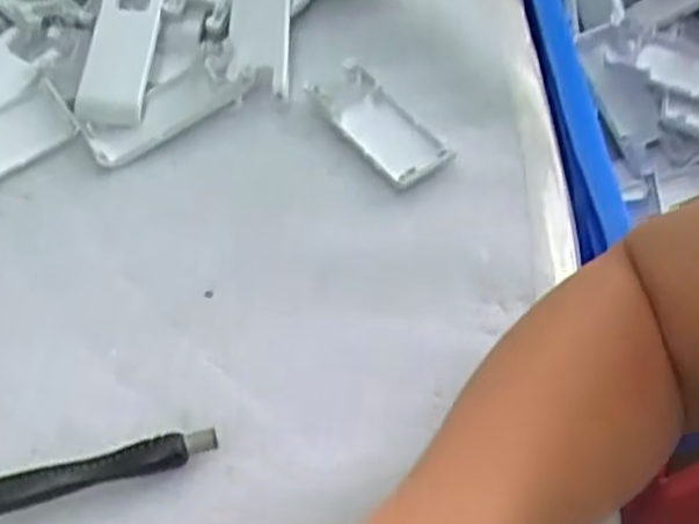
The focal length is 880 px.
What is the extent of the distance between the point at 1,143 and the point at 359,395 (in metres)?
0.27

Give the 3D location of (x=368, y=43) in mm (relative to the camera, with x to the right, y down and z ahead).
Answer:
(12, -144, 581)

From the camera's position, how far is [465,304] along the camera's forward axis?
44.4 cm

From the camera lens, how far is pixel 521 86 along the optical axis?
1.715 feet

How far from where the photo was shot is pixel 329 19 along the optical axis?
53.5 centimetres

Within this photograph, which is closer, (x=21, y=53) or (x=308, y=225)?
(x=308, y=225)

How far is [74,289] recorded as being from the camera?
18.28 inches

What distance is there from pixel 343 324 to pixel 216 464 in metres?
0.09

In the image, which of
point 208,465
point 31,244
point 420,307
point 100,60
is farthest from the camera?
point 100,60

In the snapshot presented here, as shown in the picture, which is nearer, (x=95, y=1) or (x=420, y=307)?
(x=420, y=307)

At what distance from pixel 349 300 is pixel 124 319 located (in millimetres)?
119

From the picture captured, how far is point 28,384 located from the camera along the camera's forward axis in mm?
441

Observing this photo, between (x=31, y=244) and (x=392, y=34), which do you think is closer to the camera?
(x=31, y=244)

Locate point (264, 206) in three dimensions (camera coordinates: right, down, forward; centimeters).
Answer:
(-4.6, -3.0, 47.8)

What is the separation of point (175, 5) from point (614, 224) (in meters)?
0.30

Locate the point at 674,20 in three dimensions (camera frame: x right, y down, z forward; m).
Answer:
(0.229, -0.171, 0.620)

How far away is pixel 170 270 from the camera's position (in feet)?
1.54

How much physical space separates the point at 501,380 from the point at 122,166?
27.8 cm

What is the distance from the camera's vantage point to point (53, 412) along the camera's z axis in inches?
16.95

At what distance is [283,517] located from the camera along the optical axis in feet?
1.27

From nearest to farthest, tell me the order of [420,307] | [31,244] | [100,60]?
[420,307], [31,244], [100,60]

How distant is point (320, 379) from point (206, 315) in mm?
70

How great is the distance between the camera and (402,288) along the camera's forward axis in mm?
449
